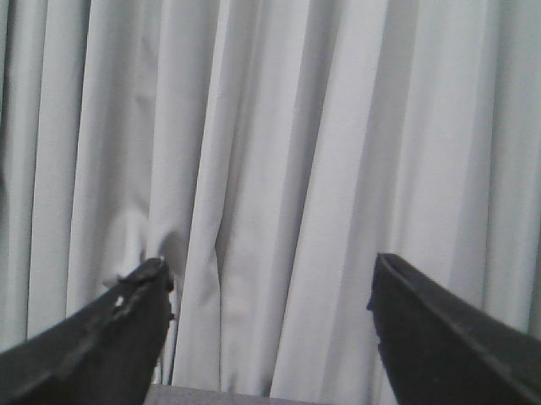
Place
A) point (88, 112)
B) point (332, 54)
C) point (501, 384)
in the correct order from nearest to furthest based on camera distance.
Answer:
point (501, 384) → point (88, 112) → point (332, 54)

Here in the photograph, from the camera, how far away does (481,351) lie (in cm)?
6.3

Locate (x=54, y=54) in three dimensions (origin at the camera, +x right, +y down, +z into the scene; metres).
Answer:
(-0.329, -0.200, 0.640)

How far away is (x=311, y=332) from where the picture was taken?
2.200 ft

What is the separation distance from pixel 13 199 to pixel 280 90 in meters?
0.458

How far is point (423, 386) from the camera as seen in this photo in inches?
3.32

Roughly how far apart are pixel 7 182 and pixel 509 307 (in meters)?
0.835

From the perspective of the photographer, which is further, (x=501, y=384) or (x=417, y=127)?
(x=417, y=127)

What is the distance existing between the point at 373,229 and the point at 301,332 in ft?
0.670

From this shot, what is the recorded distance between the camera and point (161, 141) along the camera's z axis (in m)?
0.665

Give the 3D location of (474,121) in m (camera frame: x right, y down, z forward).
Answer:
(0.315, -0.099, 0.651)

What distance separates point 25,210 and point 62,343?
687mm

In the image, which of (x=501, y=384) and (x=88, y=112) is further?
(x=88, y=112)

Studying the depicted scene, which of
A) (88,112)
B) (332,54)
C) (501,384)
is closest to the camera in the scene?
(501,384)

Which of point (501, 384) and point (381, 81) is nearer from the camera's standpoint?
point (501, 384)

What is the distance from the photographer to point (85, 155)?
644 mm

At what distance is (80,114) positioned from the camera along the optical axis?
0.661 meters

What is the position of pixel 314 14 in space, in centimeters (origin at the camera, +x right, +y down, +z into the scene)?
(6.8, -27.1, 66.3)

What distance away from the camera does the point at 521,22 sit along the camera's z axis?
0.687 metres

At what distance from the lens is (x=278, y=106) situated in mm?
677

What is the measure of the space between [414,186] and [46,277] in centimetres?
60.6

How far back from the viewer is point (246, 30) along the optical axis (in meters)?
0.678

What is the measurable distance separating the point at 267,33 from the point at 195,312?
470 millimetres
